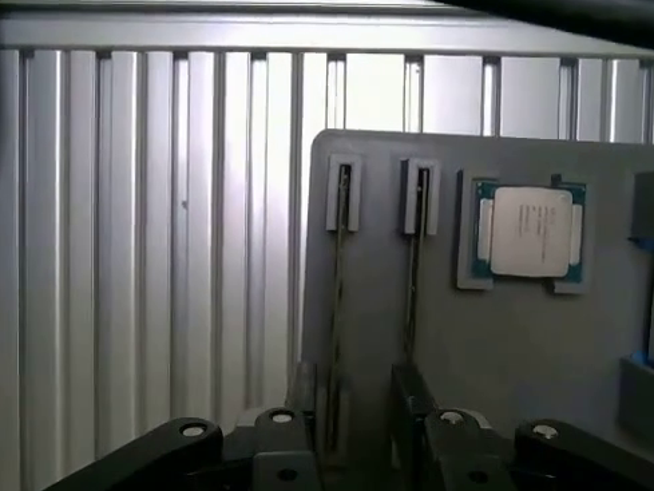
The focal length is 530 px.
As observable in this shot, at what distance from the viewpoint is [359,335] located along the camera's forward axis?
26.6 centimetres

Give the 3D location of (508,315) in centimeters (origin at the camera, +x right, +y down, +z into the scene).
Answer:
(9.1, 3.5, 26.7)

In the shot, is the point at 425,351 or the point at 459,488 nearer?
the point at 459,488

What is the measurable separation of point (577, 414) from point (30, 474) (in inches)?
11.18

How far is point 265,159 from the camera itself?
26.7 cm

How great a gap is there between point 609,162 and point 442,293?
106mm

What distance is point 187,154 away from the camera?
10.46 inches

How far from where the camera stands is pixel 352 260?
0.26 m

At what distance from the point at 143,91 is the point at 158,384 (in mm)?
150

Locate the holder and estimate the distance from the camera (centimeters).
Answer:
(490, 345), 26.8 centimeters

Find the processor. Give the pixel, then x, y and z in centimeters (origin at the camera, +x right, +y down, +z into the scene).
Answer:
[528,232], at (9.6, -0.6, 25.2)

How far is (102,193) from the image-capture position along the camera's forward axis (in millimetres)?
266

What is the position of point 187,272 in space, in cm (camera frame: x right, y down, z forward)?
(-7.1, 1.4, 26.8)

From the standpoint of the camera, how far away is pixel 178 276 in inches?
10.58

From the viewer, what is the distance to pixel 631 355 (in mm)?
270

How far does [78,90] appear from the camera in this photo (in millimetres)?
262

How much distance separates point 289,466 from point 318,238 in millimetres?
179

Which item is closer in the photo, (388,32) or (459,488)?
(459,488)
